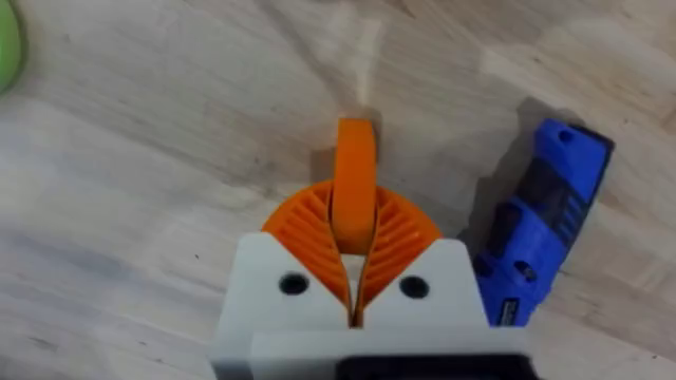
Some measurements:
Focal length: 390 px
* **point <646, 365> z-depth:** 12.5 inches
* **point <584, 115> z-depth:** 9.5 inches
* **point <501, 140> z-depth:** 9.7 inches
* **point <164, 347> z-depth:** 12.4 inches
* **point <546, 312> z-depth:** 11.9 inches
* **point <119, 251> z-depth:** 10.9 inches
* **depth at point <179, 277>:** 11.3 inches
